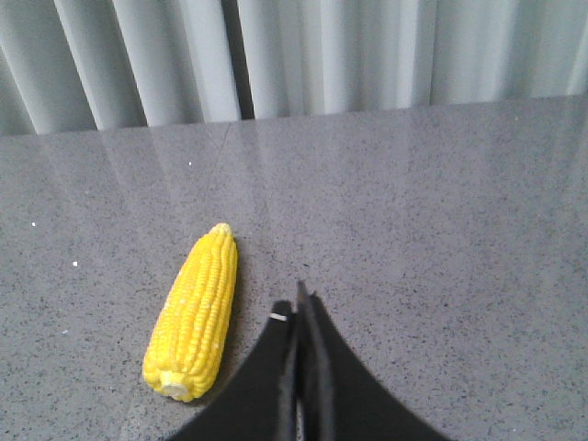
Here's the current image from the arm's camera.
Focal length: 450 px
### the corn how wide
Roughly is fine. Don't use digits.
Fifty millimetres.

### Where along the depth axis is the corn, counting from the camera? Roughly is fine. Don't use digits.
Three hundred twenty millimetres.

